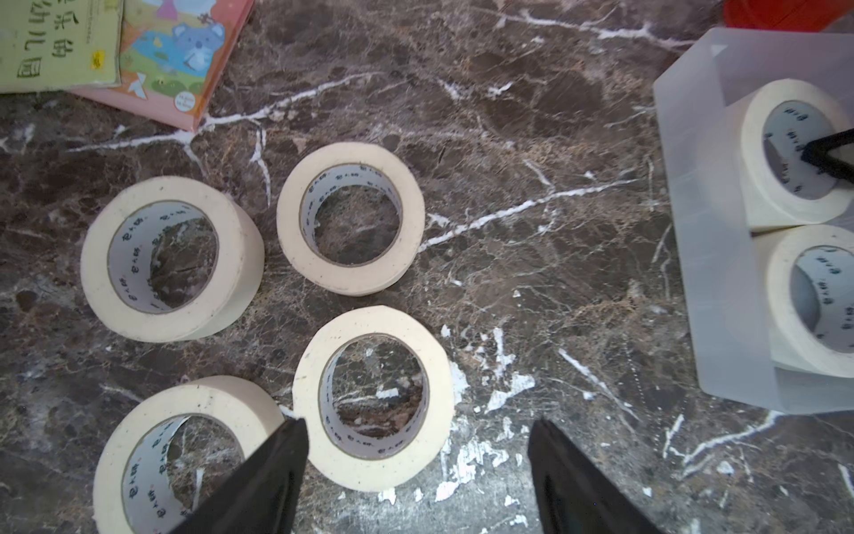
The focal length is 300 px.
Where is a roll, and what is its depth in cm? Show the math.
Location: (164, 201)
Edge pixels: (172, 176), (172, 341)
Span in pixels = 341 - 176 = 165 px
Actual span ~ 11.6 cm
Distance = focal length * actual span / span in pixels = 300 * 11.6 / 165 = 21.1 cm
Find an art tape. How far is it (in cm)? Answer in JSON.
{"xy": [369, 464], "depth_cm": 20.8}
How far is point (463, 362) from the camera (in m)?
0.255
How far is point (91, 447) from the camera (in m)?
0.229
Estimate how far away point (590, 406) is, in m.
0.255
